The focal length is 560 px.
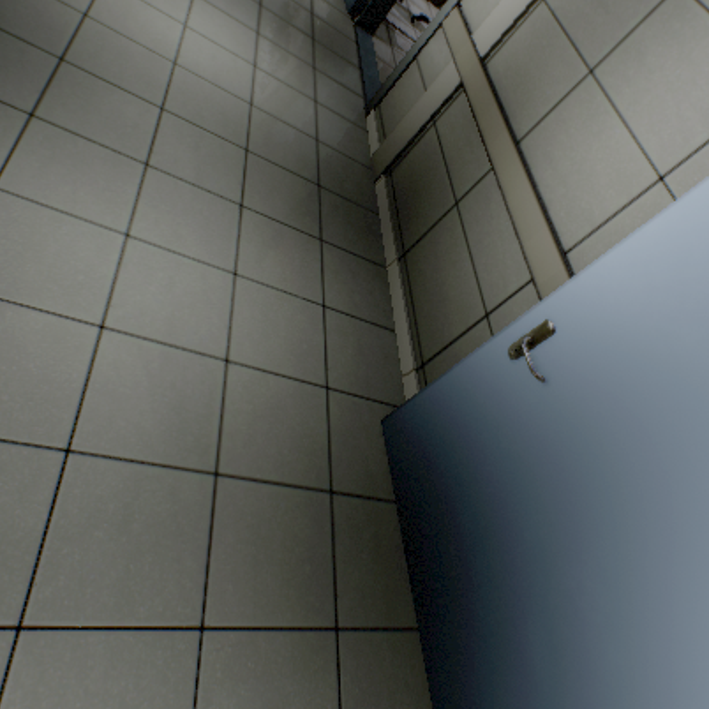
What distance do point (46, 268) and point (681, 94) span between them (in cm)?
256

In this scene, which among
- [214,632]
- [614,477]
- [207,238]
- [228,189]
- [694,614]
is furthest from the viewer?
[228,189]

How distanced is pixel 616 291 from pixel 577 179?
0.80 m

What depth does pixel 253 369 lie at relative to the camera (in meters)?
2.55

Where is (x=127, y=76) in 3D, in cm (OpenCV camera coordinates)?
(-123, -153, 305)

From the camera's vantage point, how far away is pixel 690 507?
1.55 m

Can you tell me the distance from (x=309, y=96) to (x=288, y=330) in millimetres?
2270

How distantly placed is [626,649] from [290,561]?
3.79ft

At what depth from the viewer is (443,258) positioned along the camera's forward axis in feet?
10.1

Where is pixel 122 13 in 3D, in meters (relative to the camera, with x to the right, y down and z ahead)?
(-1.39, -2.06, 3.31)

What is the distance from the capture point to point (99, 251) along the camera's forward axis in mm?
2408

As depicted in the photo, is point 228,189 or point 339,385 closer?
point 339,385

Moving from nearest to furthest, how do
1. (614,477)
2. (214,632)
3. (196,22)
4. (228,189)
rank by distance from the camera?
(614,477) < (214,632) < (228,189) < (196,22)

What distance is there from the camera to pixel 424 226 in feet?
11.0

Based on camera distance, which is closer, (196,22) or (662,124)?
(662,124)

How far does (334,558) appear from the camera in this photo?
2.32 m

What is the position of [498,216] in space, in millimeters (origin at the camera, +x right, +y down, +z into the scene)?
(744, -719, 2780)

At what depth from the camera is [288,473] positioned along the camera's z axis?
2.39 metres

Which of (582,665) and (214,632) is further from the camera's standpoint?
(214,632)

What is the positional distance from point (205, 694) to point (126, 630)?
0.30 m

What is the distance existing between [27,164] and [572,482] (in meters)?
2.47

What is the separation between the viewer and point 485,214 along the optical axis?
113 inches

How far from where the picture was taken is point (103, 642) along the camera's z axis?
5.85 ft
